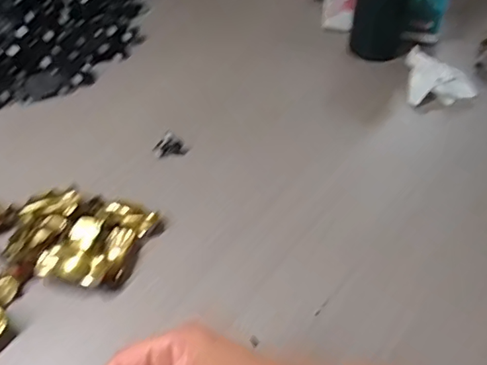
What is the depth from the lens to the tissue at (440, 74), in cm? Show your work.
Edges: (406, 89), (477, 90)
Physical size parallel to the image plane ≈ 8.8 cm
Size in the image = √((477 − 406)² + (90 − 89)²) = 71 px
Focal length ≈ 510 px
Depth = focal length × physical size / size in the image = 510 × 8.8 / 71 = 63.2 cm
